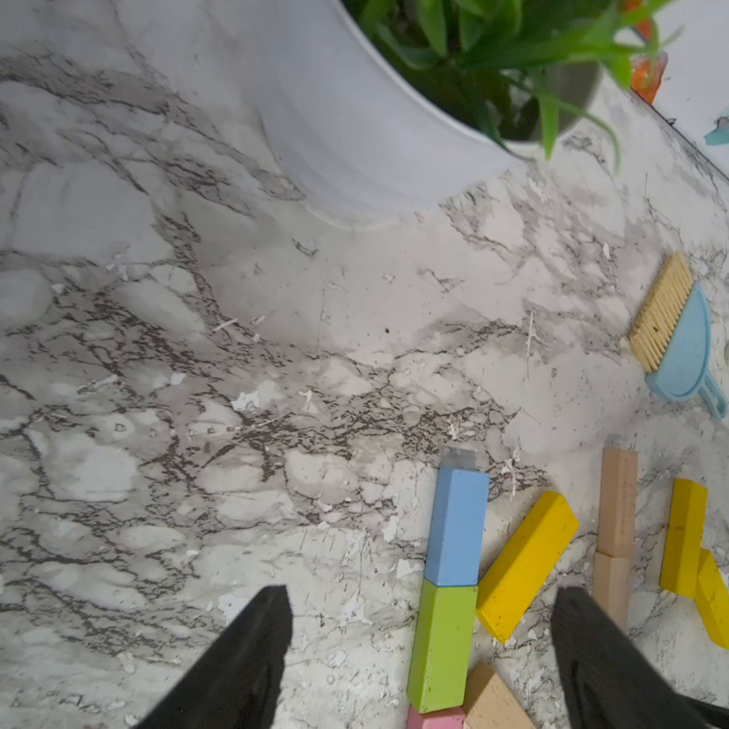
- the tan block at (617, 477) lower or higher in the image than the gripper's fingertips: Higher.
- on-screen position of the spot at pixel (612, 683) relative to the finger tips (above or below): Below.
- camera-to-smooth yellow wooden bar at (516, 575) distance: 254 mm.
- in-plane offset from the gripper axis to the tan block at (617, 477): Right 153 mm; down 121 mm.
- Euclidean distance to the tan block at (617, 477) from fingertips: 268 mm.
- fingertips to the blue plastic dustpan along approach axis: 276 mm.
